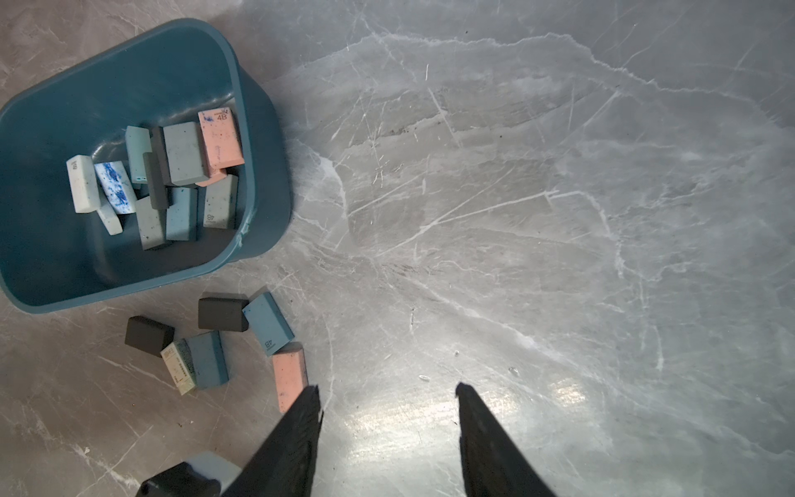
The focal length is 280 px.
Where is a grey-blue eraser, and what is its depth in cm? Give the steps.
Position in the image: (269, 325)
Opposite edges: (254, 299), (281, 347)
Span in pixels = sqrt((281 - 254)^2 + (347 - 299)^2) = 55 px
Real span: about 4.4 cm
Distance = focal length * real span / span in pixels = 280 * 4.4 / 55 = 22.4 cm
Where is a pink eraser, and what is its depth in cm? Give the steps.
Position in the image: (225, 156)
Opposite edges: (213, 109), (227, 167)
Span in pixels = sqrt((227 - 213)^2 + (167 - 109)^2) = 60 px
Real span: about 4.7 cm
Distance = focal length * real span / span in pixels = 280 * 4.7 / 60 = 21.9 cm
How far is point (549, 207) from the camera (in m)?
0.198
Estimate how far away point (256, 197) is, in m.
0.175
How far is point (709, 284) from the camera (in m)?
0.177
